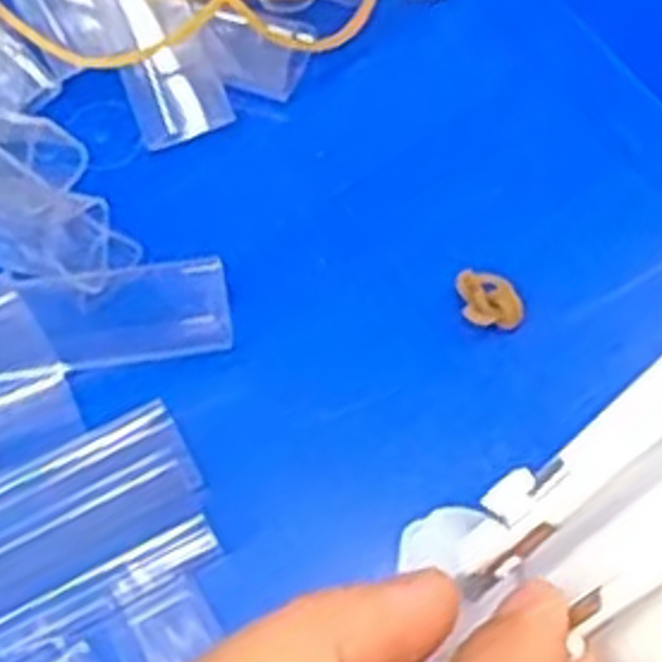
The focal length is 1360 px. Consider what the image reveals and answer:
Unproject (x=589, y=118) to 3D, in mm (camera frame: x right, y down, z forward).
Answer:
(59, -49, 307)

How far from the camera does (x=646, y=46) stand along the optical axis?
30.4 cm

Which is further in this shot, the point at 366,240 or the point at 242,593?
the point at 366,240

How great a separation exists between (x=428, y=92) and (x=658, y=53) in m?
0.05

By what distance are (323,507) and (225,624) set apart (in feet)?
0.10

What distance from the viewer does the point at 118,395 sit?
28.5 cm

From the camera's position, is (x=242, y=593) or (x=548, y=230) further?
(x=548, y=230)

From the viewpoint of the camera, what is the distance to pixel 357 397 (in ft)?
0.93

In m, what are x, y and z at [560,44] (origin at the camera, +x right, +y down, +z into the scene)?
(0.054, -0.067, 0.314)

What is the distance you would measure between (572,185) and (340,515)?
3.57 inches

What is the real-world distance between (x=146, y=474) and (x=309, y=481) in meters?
0.03

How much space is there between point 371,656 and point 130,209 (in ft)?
0.50

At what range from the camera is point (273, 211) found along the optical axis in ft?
0.99

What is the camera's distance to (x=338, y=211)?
0.988 feet

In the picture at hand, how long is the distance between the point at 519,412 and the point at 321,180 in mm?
71

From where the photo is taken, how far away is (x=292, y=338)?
28.9 centimetres

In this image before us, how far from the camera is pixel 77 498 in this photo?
0.902 feet

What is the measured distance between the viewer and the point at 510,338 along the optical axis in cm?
28.3

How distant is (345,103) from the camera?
313 mm

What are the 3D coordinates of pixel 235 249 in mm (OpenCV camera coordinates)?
(-20, -18, 299)
